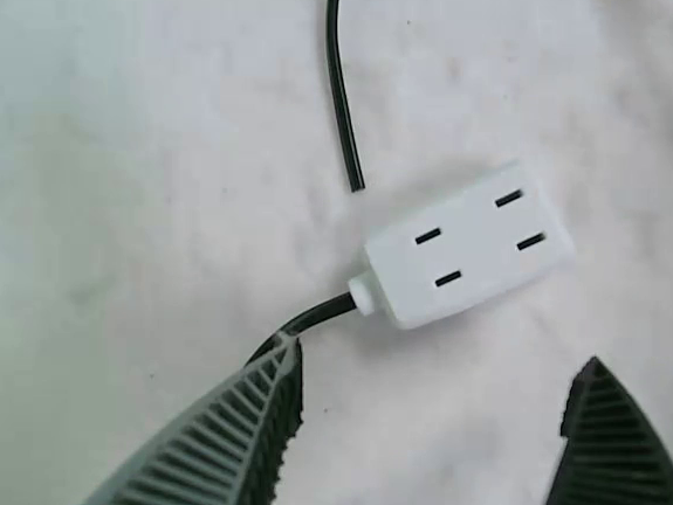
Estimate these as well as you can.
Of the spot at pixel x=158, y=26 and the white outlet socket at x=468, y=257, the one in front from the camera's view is the white outlet socket at x=468, y=257.
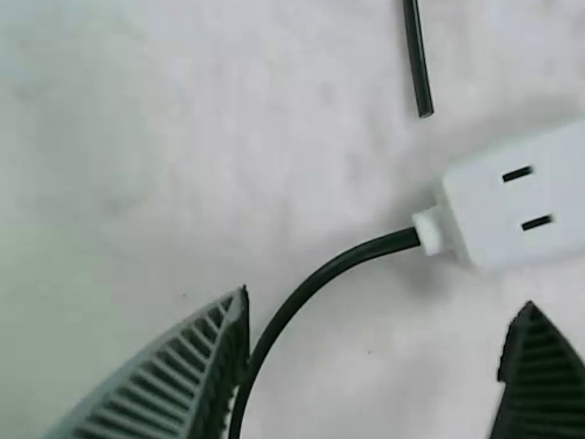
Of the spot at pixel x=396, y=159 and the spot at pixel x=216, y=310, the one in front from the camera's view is the spot at pixel x=216, y=310.
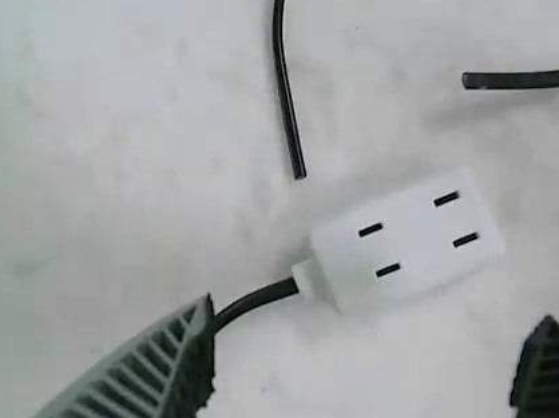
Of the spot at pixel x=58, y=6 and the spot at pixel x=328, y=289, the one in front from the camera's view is the spot at pixel x=328, y=289.
